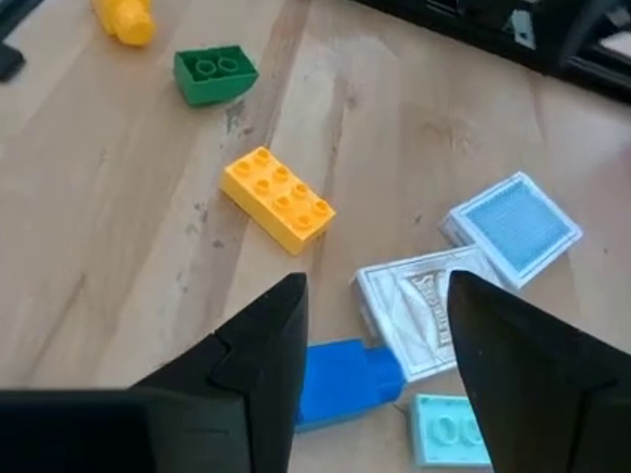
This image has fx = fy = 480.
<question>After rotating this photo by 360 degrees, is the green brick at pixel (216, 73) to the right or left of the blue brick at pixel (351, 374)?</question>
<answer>left</answer>
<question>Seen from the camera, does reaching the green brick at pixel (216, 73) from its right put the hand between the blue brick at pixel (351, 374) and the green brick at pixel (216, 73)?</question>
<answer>yes</answer>
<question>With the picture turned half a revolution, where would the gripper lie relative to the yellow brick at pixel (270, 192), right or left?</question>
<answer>left</answer>
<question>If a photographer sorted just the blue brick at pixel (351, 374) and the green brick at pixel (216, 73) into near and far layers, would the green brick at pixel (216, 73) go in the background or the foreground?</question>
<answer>the background</answer>
